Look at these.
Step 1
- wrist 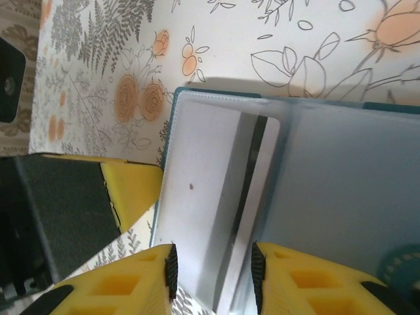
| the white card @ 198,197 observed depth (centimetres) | 11.9 |
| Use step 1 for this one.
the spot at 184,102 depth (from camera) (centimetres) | 12.5 |
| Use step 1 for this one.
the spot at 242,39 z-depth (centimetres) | 12.5 |
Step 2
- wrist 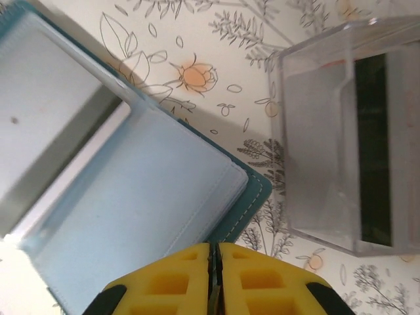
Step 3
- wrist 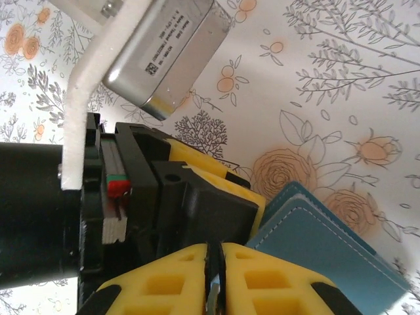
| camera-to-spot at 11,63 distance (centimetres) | 30.8 |
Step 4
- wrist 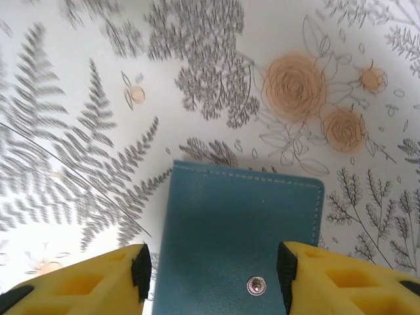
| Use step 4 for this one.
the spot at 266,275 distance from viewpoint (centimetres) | 11.8 |
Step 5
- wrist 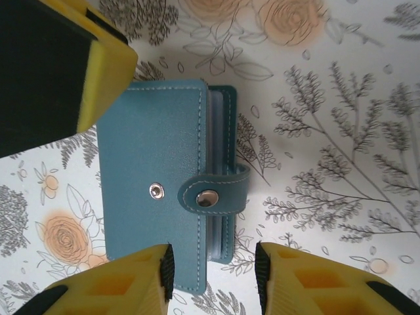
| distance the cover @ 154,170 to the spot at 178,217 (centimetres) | 2.5 |
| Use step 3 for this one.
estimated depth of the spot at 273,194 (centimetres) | 16.2 |
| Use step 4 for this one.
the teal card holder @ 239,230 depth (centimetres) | 11.9 |
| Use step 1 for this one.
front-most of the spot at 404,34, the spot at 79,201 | spot at 404,34 |
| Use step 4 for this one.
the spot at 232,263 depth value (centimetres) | 11.8 |
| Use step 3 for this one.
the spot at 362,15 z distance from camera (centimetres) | 15.3 |
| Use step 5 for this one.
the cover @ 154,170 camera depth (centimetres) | 12.5 |
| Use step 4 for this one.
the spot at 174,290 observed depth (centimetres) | 12.1 |
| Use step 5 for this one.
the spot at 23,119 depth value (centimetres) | 7.9 |
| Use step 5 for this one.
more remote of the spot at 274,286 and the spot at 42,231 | spot at 42,231 |
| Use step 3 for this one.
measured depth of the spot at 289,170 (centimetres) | 16.1 |
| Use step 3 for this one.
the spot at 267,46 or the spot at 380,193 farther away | spot at 267,46 |
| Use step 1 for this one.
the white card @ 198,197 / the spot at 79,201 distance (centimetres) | 5.4 |
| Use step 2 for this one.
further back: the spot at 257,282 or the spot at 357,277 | spot at 357,277 |
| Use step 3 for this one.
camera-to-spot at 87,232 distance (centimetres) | 7.1 |
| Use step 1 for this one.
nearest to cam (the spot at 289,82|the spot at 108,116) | spot at 289,82 |
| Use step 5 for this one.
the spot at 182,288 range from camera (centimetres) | 13.2 |
